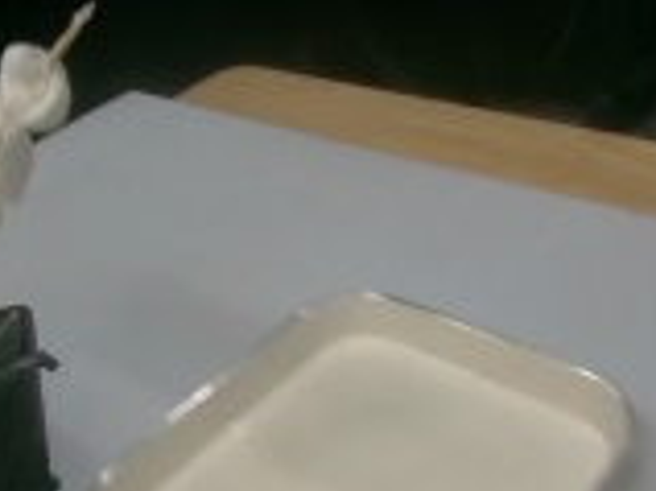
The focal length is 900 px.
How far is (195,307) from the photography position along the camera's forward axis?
426 mm

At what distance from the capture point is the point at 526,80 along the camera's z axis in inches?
64.97

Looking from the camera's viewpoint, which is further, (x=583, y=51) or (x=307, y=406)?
(x=583, y=51)

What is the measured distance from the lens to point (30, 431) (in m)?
0.083

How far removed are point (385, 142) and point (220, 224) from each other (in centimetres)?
13.3

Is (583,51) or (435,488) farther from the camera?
(583,51)

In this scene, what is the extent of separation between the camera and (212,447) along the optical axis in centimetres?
34.0

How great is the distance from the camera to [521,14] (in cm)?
158.4

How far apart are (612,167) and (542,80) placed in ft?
3.978

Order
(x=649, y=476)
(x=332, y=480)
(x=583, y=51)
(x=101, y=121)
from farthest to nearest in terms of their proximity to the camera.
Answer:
(x=583, y=51)
(x=101, y=121)
(x=332, y=480)
(x=649, y=476)

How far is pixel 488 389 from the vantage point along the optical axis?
336 mm

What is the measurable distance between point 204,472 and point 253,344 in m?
0.074

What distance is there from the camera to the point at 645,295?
36.4cm

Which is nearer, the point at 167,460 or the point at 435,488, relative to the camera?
the point at 435,488

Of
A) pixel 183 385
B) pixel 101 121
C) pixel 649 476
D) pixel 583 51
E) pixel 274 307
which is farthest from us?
pixel 583 51

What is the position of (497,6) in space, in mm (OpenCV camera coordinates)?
(300, -420, 1585)

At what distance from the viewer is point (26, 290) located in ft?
1.546

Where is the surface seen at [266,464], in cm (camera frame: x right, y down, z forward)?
(-2.3, 8.1, 33.0)

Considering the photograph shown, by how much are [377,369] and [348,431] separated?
3.4cm

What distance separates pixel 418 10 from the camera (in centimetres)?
162.3

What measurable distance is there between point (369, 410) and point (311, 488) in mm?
41

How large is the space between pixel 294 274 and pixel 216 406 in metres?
0.103

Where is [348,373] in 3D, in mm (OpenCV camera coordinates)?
(9, 52, 361)
